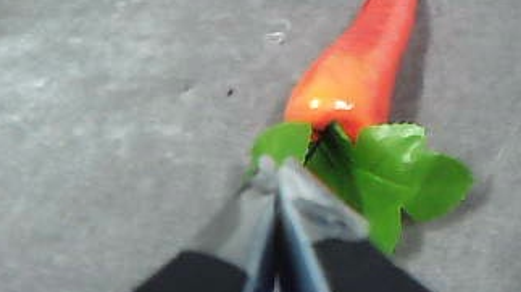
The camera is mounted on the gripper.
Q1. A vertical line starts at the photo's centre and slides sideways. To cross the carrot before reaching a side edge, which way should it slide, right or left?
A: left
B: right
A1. B

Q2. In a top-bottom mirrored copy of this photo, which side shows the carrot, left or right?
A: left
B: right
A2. B

